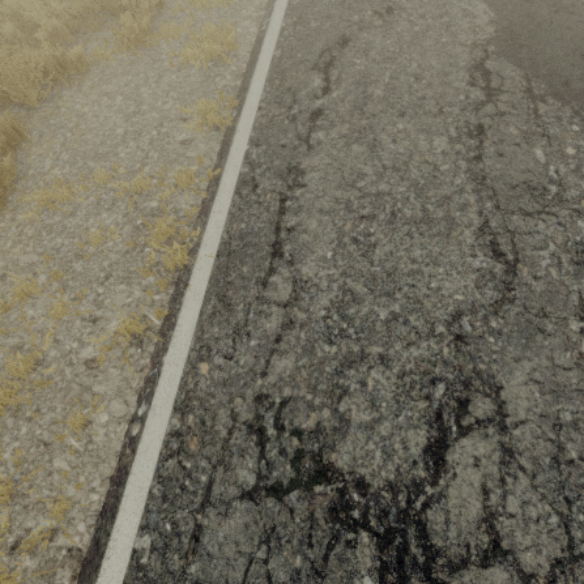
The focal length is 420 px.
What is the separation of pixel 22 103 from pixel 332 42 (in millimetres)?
3831

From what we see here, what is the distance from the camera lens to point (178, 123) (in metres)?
4.73

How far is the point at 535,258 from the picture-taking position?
3.11m

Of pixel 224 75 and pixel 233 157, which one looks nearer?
pixel 233 157

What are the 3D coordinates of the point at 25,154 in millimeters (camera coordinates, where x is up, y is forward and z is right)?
(1526, 4774, -2917)

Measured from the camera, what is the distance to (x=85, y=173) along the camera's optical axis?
14.9ft

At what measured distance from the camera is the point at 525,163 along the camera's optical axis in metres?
3.55

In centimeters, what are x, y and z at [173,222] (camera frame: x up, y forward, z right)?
(64, 384, -106)

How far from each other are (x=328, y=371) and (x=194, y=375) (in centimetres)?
98

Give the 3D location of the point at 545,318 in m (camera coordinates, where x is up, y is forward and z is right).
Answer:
(-0.18, 2.88, 1.82)

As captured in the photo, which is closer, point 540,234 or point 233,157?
point 540,234

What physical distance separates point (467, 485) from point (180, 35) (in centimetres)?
612

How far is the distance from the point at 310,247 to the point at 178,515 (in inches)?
82.5

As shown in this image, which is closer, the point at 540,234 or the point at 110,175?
the point at 540,234

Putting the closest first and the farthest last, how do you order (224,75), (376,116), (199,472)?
1. (199,472)
2. (376,116)
3. (224,75)

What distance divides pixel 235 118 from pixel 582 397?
4042mm

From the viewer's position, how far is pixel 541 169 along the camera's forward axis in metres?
3.50

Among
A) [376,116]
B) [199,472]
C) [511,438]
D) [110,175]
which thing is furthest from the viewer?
[110,175]

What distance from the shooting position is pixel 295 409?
2871mm

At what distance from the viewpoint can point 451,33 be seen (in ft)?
15.0

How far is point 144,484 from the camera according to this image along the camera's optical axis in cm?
284

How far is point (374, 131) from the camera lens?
4.02 m

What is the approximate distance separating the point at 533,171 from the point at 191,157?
3332mm
